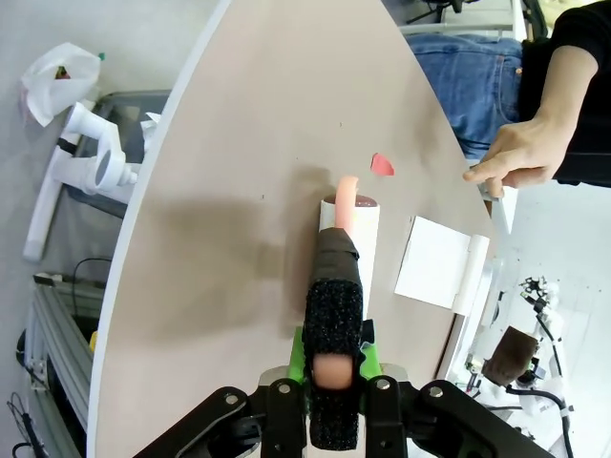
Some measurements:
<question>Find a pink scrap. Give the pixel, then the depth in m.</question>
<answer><381, 163>, 0.332 m</answer>
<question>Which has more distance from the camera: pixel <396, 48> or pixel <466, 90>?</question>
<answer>The farther one is pixel <466, 90>.</answer>
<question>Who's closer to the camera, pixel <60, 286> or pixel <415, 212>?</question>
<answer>Pixel <415, 212> is closest.</answer>
